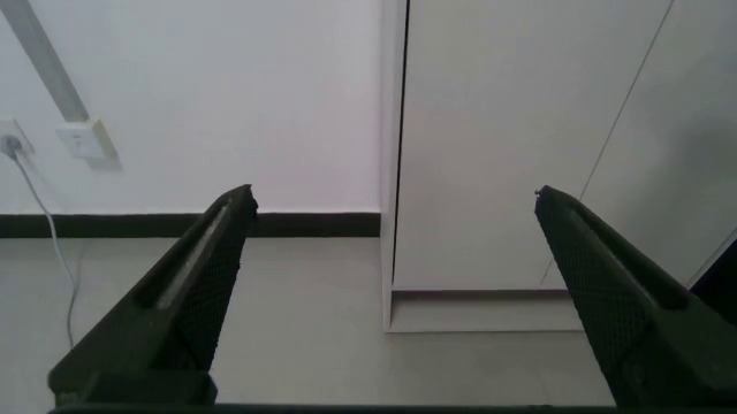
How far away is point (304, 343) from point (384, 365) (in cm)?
13.9

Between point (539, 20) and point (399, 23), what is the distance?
0.127m

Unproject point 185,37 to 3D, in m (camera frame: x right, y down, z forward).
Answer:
(-0.279, -0.269, 0.575)

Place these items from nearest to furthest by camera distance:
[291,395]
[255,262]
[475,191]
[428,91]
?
[428,91] < [475,191] < [291,395] < [255,262]

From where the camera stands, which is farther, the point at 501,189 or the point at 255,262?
the point at 255,262

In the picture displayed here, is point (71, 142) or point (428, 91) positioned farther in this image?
point (71, 142)

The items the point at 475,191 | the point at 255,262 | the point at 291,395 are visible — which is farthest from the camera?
the point at 255,262

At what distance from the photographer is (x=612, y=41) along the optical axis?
13.65 inches

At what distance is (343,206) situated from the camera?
77.3 cm

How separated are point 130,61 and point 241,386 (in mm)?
547

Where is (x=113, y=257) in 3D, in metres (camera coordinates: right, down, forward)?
(-0.524, 0.095, 0.769)

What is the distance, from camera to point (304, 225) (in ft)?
2.597

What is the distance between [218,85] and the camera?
61.9 cm

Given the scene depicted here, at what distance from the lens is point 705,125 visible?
40.1cm

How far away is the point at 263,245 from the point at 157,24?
43.2 cm

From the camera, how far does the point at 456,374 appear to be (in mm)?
595

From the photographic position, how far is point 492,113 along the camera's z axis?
387 millimetres

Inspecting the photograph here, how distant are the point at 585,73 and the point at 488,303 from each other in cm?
42.7

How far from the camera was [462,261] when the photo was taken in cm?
53.0

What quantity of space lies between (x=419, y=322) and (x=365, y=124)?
359 millimetres

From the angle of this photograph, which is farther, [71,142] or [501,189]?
[71,142]

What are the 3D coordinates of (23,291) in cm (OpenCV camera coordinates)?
(-66.0, 15.5, 71.4)

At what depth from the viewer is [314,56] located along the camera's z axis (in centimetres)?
59.4
